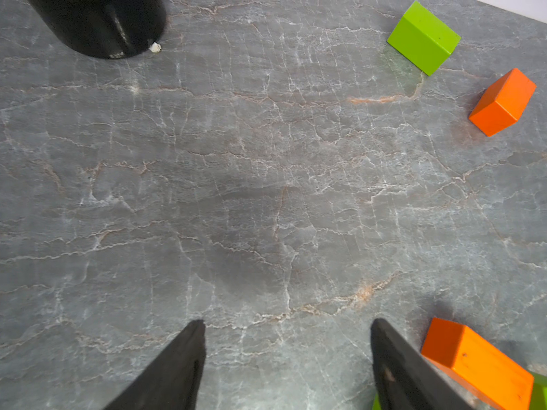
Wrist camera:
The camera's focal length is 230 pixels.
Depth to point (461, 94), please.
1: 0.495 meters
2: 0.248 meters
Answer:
2
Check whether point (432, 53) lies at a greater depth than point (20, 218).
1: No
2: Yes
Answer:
2
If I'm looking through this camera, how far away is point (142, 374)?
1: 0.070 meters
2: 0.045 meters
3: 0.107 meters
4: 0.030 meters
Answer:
1
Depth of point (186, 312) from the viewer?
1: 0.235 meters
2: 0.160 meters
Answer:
2
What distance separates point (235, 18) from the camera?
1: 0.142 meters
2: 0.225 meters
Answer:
2
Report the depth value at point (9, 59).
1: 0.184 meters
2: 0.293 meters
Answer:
1
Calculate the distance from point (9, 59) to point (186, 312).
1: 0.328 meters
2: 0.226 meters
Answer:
2
